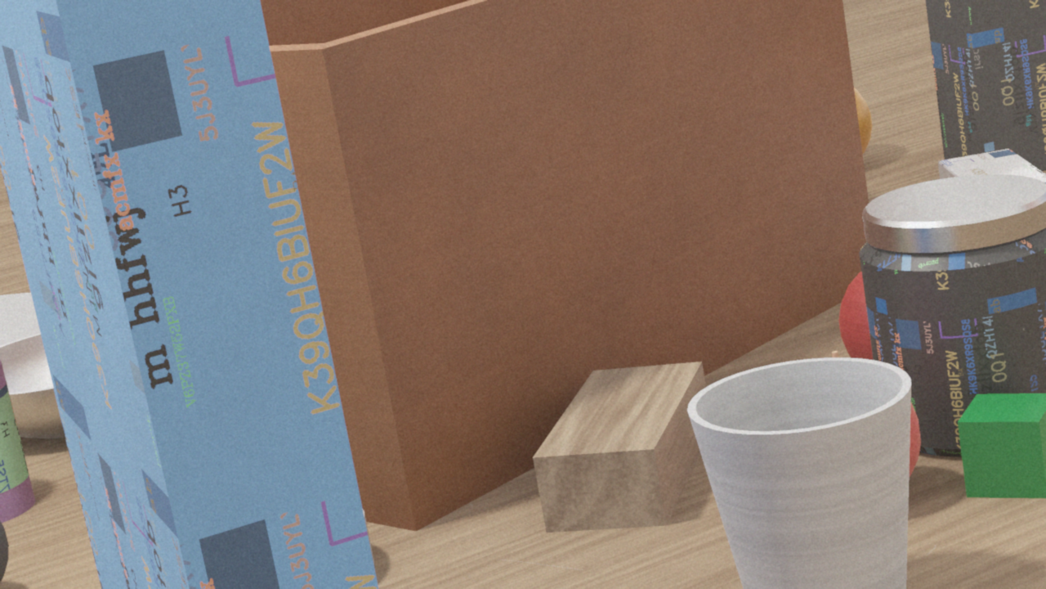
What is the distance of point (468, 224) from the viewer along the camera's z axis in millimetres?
939

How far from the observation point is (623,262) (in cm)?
101.9

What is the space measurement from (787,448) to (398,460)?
0.252 meters

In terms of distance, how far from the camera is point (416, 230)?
0.915 m

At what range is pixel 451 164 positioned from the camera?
929mm

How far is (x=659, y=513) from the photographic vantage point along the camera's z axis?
88.0cm

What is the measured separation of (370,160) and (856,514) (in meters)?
0.283

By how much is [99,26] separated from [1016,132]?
92.4 cm

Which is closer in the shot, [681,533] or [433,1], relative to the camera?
[681,533]

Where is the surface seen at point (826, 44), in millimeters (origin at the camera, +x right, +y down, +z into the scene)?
(167, -137, 1135)

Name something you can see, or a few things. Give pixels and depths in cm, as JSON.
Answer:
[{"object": "jar", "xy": [958, 293], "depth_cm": 87.2}]

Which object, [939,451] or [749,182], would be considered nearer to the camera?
[939,451]

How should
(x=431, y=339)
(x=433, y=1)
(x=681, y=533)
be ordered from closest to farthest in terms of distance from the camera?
(x=681, y=533), (x=431, y=339), (x=433, y=1)

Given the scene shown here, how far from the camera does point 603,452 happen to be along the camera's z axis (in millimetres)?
879

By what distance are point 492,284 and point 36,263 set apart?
0.959ft

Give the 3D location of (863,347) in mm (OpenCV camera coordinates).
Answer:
(162, 25, 982)

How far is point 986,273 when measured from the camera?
868mm

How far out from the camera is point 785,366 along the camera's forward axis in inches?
30.96
